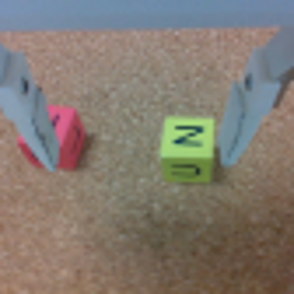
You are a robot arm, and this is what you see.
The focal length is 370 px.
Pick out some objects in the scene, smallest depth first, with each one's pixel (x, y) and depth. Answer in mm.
- yellow-green letter cube: [187, 145]; 247 mm
- red letter cube: [71, 134]; 272 mm

